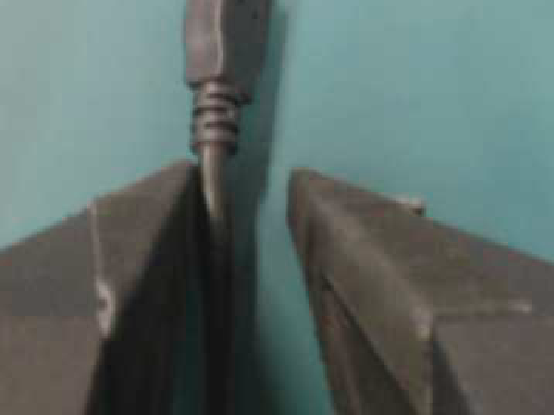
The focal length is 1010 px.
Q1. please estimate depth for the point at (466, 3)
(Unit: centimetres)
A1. 15.9 centimetres.

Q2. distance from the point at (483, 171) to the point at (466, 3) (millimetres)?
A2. 29 millimetres.

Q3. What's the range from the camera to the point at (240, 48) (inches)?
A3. 6.1 inches.

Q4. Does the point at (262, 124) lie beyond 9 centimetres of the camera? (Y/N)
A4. Y.

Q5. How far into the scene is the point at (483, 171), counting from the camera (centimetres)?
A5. 14.9 centimetres.

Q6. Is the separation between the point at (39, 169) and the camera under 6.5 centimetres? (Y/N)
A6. N.

